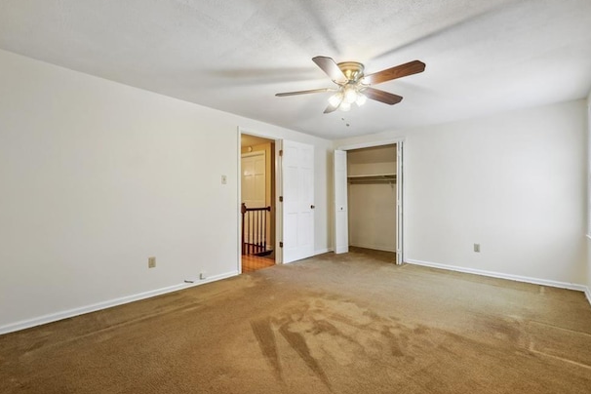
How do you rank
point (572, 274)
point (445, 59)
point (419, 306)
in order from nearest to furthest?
point (445, 59), point (419, 306), point (572, 274)

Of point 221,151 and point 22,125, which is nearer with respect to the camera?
point 22,125

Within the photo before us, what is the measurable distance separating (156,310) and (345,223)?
3916 mm

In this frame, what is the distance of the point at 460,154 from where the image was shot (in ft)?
14.1

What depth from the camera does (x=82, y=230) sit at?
274 centimetres

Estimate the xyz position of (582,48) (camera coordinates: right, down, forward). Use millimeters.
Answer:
(2284, -1181, 2239)

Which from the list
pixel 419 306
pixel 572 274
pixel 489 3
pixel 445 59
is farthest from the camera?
pixel 572 274

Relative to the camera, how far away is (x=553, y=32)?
2022 millimetres

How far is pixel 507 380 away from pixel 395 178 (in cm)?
441

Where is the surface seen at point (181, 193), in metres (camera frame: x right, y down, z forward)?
(-1.41, -0.04, 3.50)

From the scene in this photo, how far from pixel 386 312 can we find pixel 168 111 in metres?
3.30

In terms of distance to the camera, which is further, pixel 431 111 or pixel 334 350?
pixel 431 111

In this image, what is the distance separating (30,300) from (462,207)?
5258 mm

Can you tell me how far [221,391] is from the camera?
1644 millimetres

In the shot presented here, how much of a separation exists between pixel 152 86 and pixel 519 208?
4828 millimetres

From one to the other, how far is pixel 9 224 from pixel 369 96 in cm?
333

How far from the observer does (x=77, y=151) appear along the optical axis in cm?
273

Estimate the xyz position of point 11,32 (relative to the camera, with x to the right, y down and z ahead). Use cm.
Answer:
(-208, -120, 210)

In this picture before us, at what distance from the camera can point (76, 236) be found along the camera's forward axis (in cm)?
271

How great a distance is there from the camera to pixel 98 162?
2859 millimetres

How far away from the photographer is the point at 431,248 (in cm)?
459

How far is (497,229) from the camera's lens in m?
3.97

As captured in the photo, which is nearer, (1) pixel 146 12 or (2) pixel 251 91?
(1) pixel 146 12
